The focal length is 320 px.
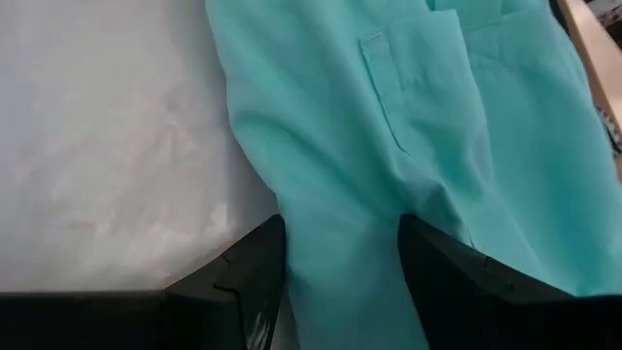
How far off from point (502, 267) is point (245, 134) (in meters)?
0.080

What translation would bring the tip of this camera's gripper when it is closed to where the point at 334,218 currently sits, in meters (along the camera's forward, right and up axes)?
(-0.007, -0.004, 0.005)

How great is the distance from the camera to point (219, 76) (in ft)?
0.367

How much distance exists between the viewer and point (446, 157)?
0.116 m

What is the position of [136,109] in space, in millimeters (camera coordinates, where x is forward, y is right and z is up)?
(92, -52, 20)

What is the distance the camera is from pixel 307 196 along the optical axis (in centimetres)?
10.1

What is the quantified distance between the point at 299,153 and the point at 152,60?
0.182 feet

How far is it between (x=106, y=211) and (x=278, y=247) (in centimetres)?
4.5

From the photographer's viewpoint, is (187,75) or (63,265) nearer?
(63,265)

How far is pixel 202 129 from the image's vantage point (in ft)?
0.335

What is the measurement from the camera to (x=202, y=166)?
0.322 ft

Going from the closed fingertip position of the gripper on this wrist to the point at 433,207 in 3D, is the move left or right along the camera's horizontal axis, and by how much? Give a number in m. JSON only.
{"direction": "right", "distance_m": 0.029}

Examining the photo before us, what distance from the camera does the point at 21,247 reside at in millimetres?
69

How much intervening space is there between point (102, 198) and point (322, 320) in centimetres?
7.4

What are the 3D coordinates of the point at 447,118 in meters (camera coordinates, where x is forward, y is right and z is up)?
(0.114, 0.049, 0.021)

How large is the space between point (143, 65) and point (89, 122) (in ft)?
0.082

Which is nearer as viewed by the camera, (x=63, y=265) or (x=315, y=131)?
(x=63, y=265)

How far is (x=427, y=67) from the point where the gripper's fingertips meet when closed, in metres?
0.067

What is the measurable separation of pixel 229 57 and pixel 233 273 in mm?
72

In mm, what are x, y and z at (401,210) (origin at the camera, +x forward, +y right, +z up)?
(106, 30, -12)

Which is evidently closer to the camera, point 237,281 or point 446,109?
point 237,281

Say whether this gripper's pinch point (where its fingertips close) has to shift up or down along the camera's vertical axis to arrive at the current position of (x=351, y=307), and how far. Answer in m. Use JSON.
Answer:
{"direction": "down", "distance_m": 0.024}

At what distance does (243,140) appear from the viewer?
4.00 inches

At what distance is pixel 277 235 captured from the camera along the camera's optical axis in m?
0.087

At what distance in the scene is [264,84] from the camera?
0.104 metres
